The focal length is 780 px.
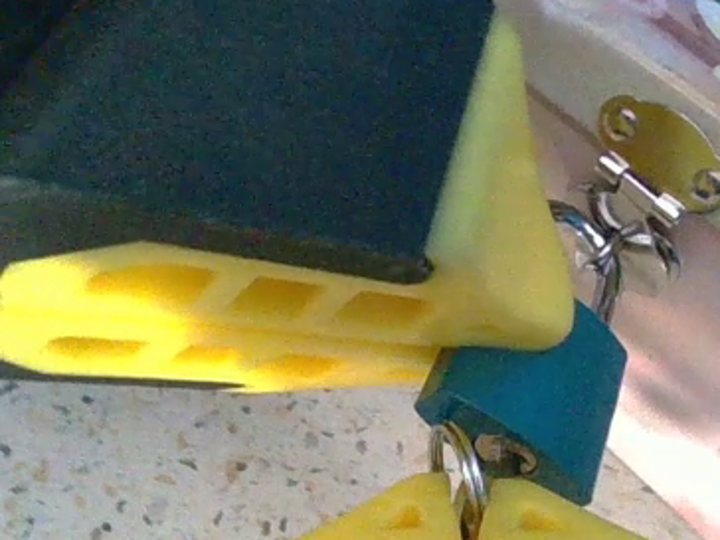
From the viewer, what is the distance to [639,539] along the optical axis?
74 mm

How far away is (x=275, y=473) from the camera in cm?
15.3

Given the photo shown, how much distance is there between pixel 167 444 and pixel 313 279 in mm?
97

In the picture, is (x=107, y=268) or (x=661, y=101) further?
(x=661, y=101)

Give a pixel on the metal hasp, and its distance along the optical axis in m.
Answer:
(667,159), 0.110 m

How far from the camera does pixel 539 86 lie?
12.3 centimetres

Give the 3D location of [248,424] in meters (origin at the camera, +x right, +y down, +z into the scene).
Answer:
(-0.021, 0.030, 0.159)

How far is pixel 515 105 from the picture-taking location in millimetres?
85

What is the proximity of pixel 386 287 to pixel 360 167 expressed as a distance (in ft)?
0.040

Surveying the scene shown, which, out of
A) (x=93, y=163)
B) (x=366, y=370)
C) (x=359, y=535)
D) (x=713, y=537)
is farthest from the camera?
(x=713, y=537)

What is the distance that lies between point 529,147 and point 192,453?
97 millimetres

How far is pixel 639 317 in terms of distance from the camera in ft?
0.440

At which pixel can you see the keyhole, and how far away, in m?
(503, 450), 0.093 m

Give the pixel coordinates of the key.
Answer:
(463, 483)

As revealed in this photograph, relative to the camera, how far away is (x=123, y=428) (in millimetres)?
157

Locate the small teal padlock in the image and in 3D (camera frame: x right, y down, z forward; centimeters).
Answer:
(529,386), at (2.0, 1.4, 9.1)

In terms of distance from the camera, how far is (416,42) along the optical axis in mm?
75

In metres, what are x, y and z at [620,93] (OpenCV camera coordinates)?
(0.039, -0.026, 0.111)

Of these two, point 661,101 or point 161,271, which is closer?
point 161,271

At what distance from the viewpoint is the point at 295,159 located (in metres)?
0.062

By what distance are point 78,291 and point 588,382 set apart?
0.060 meters
